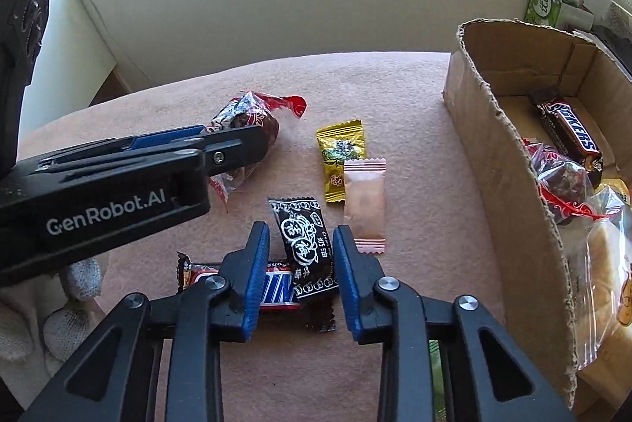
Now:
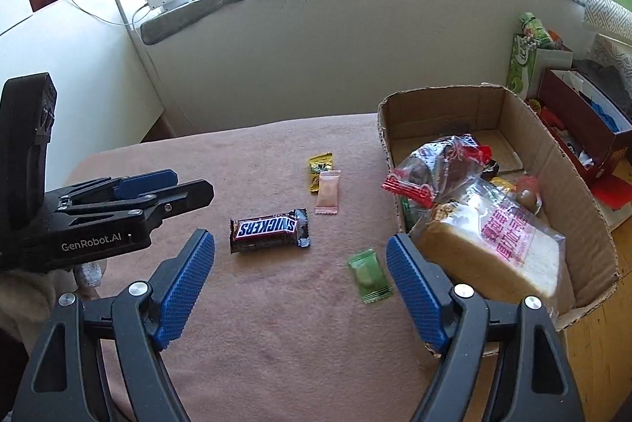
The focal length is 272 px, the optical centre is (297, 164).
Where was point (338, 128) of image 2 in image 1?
[358, 72]
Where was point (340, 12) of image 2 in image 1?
out of view
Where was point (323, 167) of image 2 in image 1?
[348, 150]
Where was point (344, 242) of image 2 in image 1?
hidden
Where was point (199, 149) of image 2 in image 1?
[133, 116]
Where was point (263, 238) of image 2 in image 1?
hidden
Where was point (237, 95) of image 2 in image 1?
[200, 37]
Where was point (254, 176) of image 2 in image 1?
hidden
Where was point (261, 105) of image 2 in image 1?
[230, 47]
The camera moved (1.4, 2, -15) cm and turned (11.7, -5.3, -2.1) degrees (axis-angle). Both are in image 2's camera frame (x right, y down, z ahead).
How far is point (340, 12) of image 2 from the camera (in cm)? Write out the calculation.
Match in image 1: out of view, so can't triangulate
Depth by eye ≈ 60.9 cm
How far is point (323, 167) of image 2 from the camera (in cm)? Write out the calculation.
Match in image 1: (348, 150)
Lens distortion: small
Corrected for the turn = (348, 150) rotated by (-11.7, 5.3, 2.1) degrees = (375, 209)
Shift in x = 375 - 323 = 52 px
Pixels from centre = 375 - 297 = 78 px
Depth = (focal length · move right - pixels from centre · move ahead) / shift = (272 · 1.4 - 78 · (-15)) / 52 = (380.8 - (-1170)) / 52 = 1550.8 / 52 = 29.8 cm
